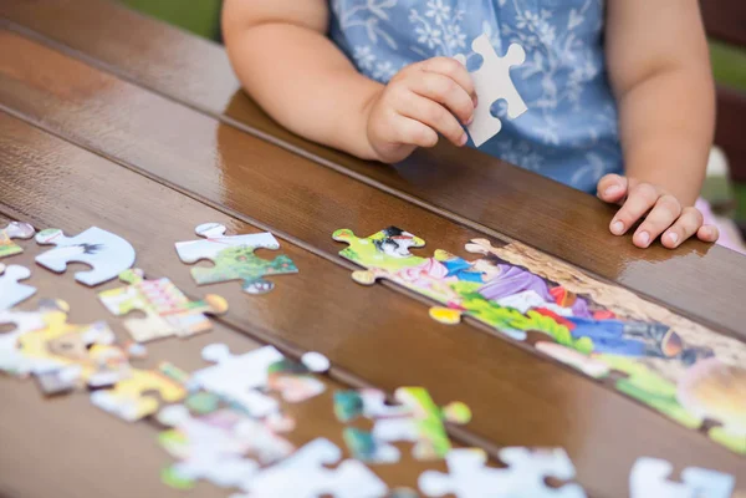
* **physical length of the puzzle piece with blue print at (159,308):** 5.5 cm
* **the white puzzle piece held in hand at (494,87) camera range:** 70.9 cm
